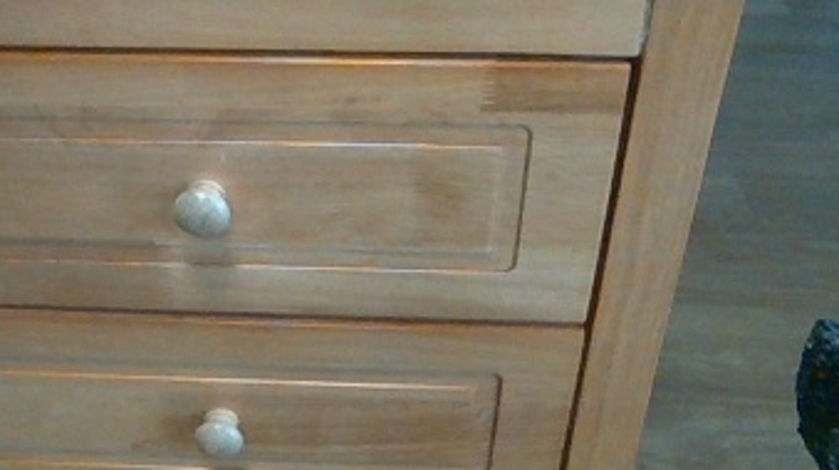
gap fingertips the shut top drawer at [370, 201] (cm)	35.3
